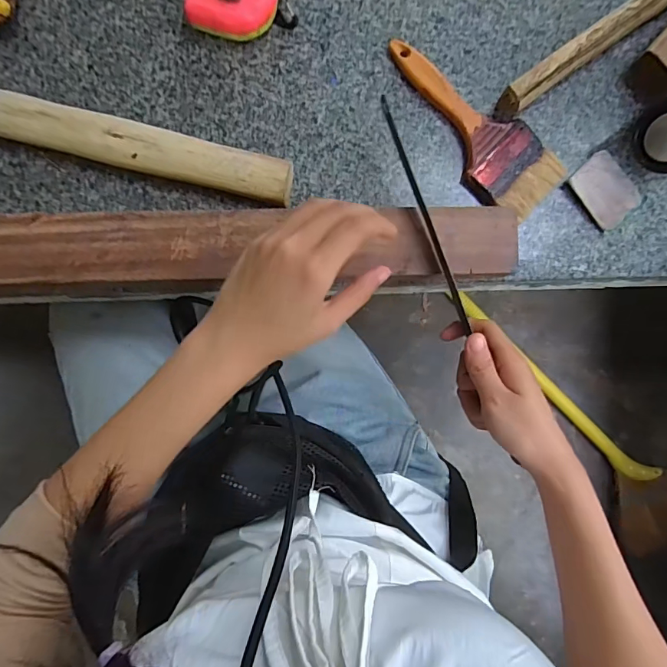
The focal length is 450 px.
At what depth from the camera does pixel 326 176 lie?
0.408 metres

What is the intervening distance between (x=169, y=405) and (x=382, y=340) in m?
0.764

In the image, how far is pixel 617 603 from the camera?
0.943 feet

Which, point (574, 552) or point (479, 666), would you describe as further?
point (574, 552)

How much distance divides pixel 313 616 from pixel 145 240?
0.299 metres

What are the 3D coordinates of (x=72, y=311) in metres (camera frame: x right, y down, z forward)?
(-0.286, -0.021, 0.516)

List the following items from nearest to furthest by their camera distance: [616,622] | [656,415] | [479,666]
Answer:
1. [479,666]
2. [616,622]
3. [656,415]

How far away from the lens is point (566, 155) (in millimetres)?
410

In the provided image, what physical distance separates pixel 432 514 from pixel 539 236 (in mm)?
269

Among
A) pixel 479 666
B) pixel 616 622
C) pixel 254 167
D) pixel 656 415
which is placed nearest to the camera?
pixel 479 666

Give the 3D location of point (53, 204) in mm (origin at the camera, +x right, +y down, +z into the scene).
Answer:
(-236, -107, 405)

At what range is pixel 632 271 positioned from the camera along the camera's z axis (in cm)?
40.5

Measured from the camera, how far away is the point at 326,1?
16.29 inches

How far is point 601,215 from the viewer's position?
40.3 centimetres

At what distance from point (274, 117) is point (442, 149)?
0.150 m

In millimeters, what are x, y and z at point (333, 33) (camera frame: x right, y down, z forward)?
(2, -259, 413)

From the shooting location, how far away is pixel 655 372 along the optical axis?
1.081 m

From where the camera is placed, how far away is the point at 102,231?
37.1cm

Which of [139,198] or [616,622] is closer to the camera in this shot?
[616,622]

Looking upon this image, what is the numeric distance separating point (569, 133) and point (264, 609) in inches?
17.63

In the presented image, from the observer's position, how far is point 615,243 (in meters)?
0.407

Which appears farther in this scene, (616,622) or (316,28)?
(316,28)

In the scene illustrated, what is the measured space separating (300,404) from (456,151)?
272 mm
